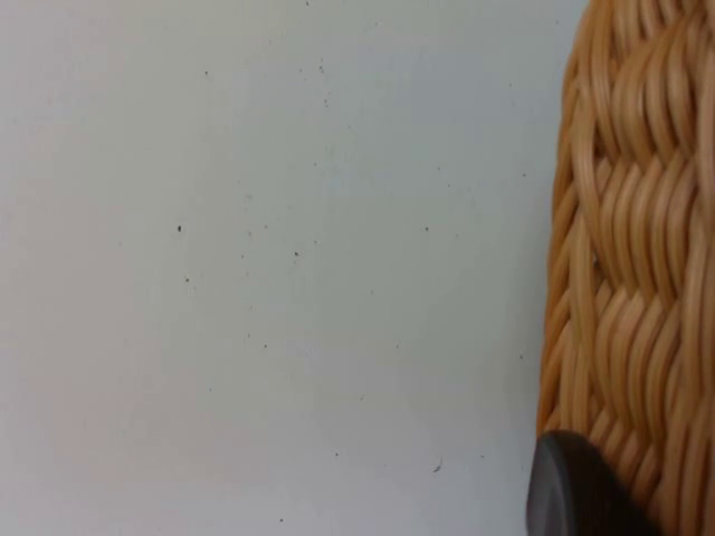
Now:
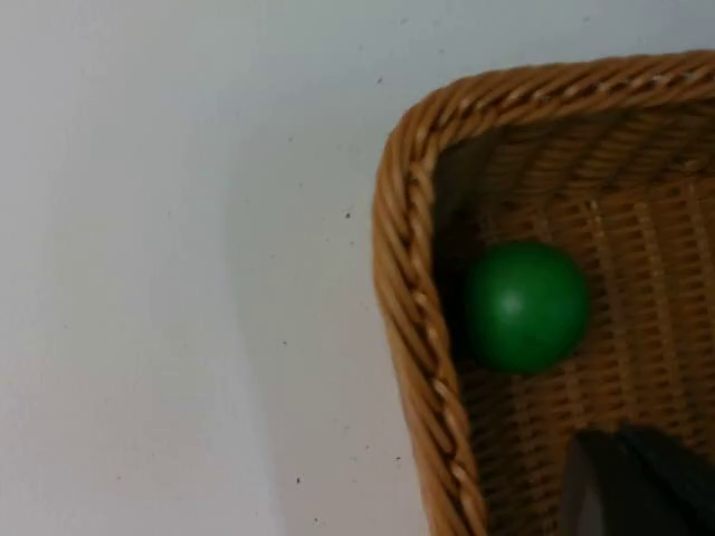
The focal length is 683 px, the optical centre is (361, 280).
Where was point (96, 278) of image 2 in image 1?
out of view
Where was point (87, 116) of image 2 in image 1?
out of view
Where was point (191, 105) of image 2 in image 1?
out of view
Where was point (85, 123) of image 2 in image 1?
out of view
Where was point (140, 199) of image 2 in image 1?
out of view
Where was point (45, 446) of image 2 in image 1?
out of view
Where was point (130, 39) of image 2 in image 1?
out of view
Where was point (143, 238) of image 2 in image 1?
out of view
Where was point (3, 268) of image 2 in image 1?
out of view
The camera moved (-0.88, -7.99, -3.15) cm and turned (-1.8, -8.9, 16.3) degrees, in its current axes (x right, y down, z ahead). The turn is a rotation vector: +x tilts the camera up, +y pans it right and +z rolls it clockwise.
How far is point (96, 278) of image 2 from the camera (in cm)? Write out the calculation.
Same point in image 1: out of view, so can't triangulate
Depth ≈ 22.3 cm
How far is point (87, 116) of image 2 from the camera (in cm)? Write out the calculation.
Same point in image 1: out of view, so can't triangulate
Depth ≈ 22.6 cm
